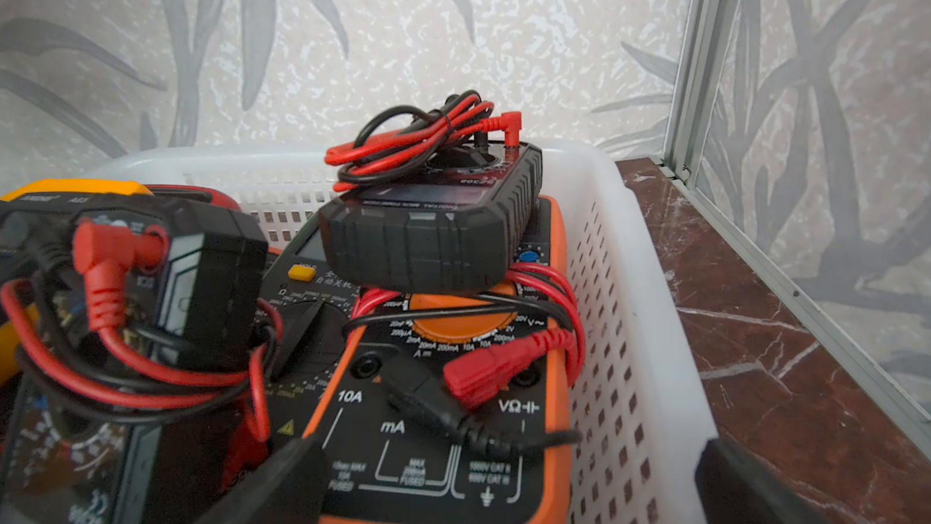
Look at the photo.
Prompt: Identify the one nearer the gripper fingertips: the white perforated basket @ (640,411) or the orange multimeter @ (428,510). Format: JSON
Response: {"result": "orange multimeter"}

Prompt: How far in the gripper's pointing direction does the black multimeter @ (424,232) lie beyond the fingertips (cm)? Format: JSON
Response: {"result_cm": 4.1}

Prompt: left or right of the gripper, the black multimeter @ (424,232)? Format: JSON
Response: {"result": "left"}

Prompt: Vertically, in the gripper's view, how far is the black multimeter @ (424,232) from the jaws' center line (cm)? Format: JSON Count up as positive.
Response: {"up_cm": 3.5}

